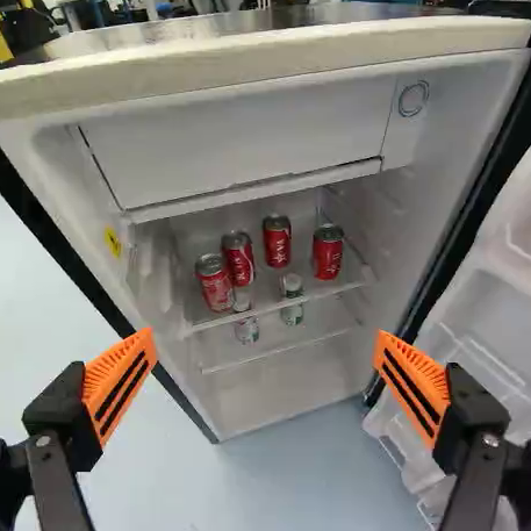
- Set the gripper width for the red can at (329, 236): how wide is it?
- 5.3 cm
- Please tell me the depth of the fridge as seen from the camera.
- 26.4 cm
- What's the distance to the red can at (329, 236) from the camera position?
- 50.0 cm
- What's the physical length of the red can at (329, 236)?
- 10.8 cm
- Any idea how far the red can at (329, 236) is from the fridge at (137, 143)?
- 33.8 cm
